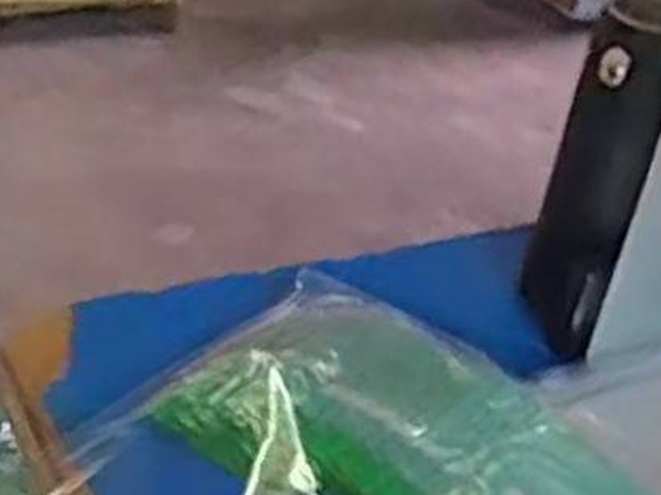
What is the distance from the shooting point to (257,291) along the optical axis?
0.798m

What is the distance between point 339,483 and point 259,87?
2.028 m

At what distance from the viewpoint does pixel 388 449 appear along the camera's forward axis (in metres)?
0.682

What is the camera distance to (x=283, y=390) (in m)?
0.700

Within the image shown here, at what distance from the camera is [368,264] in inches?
34.29

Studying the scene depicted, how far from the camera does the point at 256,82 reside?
263.7 cm

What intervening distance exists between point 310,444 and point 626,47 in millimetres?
298

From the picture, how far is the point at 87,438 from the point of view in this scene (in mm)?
670

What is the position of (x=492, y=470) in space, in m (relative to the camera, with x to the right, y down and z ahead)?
(0.091, 0.125, 0.677)

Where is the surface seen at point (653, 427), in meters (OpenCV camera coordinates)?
(0.209, 0.117, 0.792)

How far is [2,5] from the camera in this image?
2.596 metres

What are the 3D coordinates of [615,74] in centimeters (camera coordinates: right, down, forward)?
(17.0, -10.3, 73.3)

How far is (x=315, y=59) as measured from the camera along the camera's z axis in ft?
9.015

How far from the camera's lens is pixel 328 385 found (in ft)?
2.314

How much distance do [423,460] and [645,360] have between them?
0.673 feet

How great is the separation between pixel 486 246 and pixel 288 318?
0.197m
